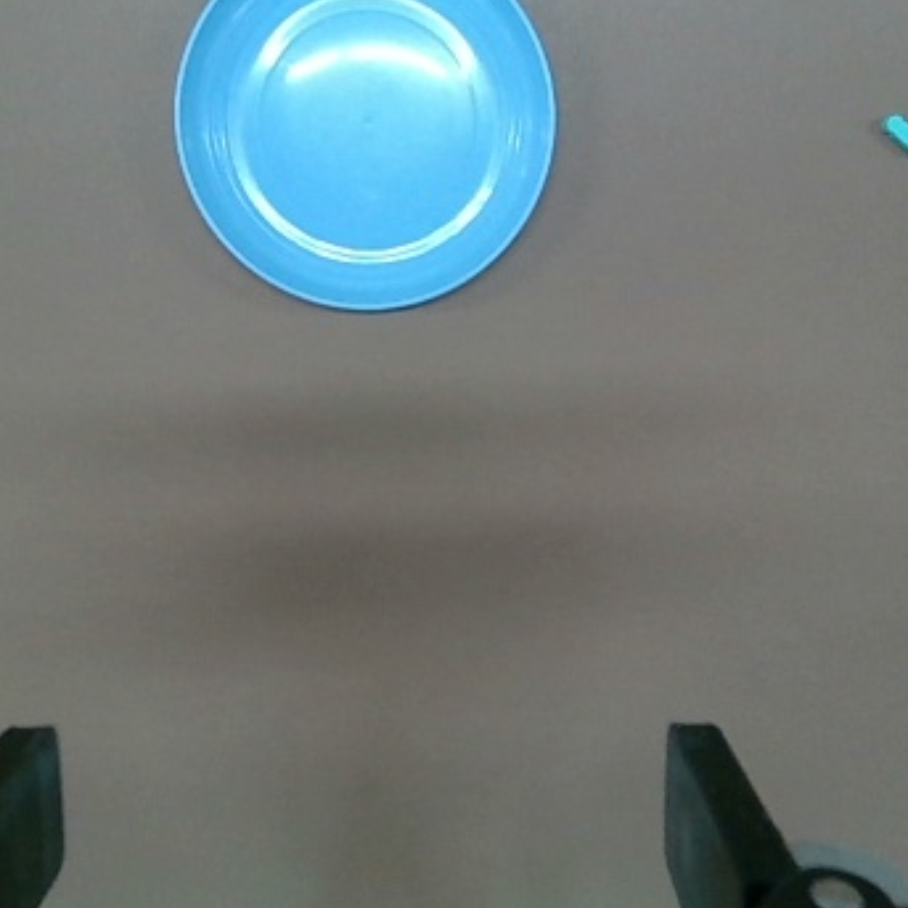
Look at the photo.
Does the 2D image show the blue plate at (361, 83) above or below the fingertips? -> Above.
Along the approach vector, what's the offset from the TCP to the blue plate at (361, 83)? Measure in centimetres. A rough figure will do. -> Around 40 centimetres.
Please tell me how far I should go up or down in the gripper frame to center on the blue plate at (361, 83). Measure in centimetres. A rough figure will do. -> 18 centimetres up.
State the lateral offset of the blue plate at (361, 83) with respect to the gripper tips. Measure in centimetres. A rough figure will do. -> 3 centimetres to the left.
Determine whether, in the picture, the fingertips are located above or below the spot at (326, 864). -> Above.
